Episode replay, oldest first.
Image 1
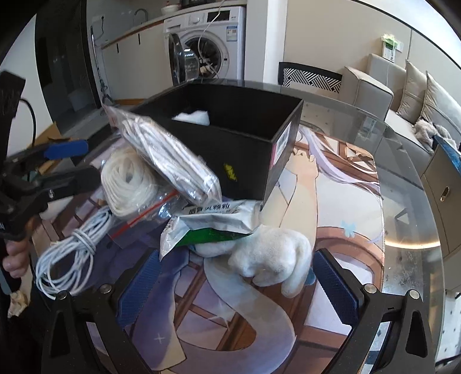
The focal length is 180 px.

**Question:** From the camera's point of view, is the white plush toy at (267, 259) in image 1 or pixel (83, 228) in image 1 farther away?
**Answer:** pixel (83, 228) in image 1

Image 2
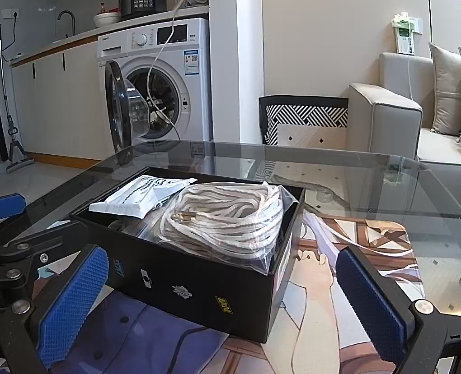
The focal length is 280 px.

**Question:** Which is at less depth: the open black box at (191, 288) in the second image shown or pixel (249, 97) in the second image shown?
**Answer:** the open black box at (191, 288) in the second image shown

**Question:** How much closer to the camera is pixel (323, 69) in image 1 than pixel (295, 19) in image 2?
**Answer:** 244 millimeters

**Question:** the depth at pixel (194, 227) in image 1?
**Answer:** 113 millimeters

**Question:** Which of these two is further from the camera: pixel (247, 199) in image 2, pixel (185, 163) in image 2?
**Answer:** pixel (185, 163) in image 2

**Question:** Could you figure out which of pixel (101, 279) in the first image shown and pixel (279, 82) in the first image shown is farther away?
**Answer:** pixel (279, 82) in the first image shown

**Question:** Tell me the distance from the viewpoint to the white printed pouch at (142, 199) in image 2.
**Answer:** 212 millimeters

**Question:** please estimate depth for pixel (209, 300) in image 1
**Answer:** 112 millimeters

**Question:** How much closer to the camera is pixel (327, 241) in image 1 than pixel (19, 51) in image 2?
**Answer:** 1457 millimeters

